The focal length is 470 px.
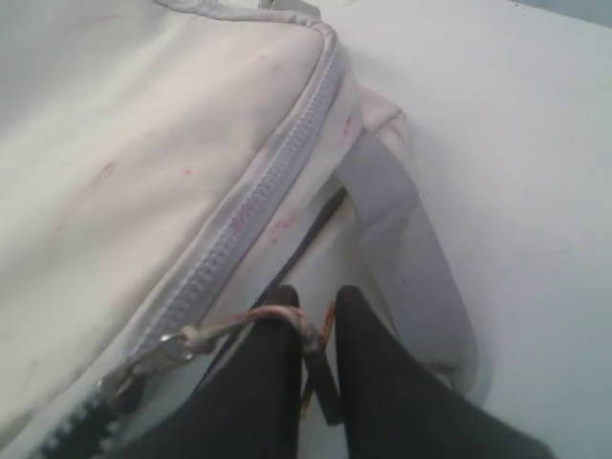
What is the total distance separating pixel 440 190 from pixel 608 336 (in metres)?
0.129

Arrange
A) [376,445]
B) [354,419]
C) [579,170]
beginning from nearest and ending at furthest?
[376,445] → [354,419] → [579,170]

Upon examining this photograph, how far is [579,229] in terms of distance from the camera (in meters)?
0.306

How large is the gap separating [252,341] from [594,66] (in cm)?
41.1

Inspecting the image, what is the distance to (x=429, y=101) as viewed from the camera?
0.377 m

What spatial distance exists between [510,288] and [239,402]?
254 mm

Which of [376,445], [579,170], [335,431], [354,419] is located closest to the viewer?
[376,445]

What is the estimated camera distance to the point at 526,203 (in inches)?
12.57

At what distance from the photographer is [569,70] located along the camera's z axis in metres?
0.388

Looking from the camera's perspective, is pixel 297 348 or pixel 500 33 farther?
pixel 500 33

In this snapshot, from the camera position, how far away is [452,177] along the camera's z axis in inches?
13.15

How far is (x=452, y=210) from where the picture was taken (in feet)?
1.043

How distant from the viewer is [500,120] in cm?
36.3

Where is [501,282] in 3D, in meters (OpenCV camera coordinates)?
(0.120, 0.045, 0.289)

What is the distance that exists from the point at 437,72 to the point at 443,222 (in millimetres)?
150

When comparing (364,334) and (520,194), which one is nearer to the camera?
(364,334)

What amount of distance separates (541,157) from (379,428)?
12.86 inches

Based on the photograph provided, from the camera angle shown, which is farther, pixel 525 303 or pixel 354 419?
pixel 525 303

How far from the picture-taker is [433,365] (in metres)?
0.232

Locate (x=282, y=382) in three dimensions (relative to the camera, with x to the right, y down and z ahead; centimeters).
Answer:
(-0.4, 2.9, 8.0)

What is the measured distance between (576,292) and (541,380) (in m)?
0.060

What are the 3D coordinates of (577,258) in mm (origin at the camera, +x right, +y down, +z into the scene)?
(169, 31, 295)

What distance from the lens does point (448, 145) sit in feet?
1.150
